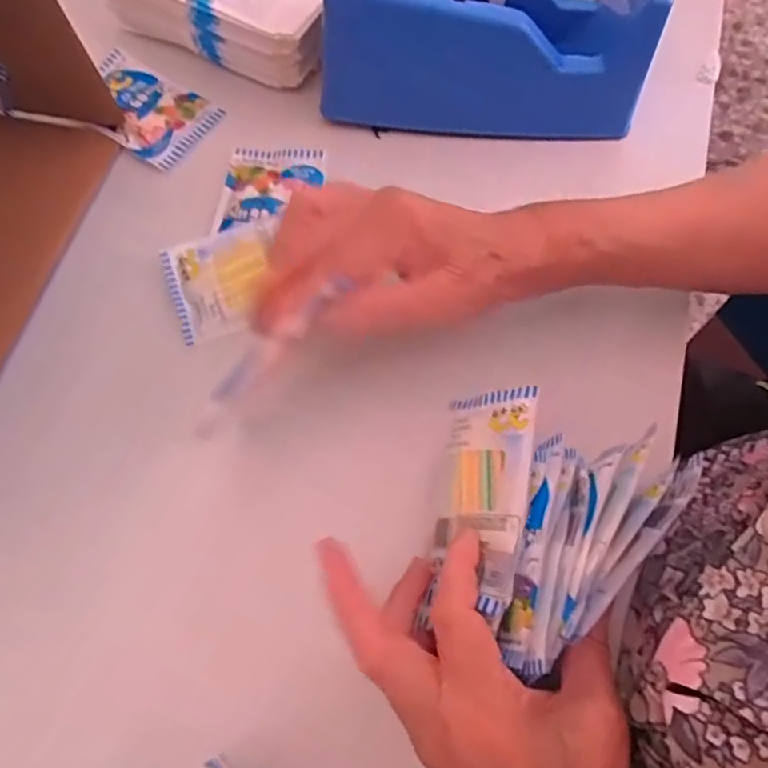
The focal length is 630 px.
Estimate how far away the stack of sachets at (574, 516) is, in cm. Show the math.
Opposite edges: (510, 388), (427, 638)
Real span ≈ 12.1 cm
Apparent span = √((510 − 427)² + (638 − 388)²) = 263 px
Distance = focal length × real span / apparent span = 630 × 12.1 / 263 = 29.0 cm
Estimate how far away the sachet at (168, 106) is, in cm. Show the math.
Opposite edges: (101, 62), (216, 125)
Real span ≈ 9.1 cm
Apparent span = √((216 − 101)² + (125 − 62)²) = 131 px
Distance = focal length × real span / apparent span = 630 × 9.1 / 131 = 43.8 cm
